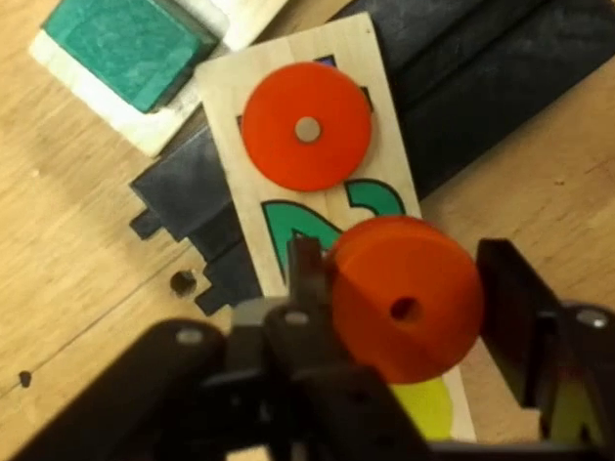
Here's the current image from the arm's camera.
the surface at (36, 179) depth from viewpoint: 0.25 m
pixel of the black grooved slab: (515, 69)
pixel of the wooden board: (389, 157)
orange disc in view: yes
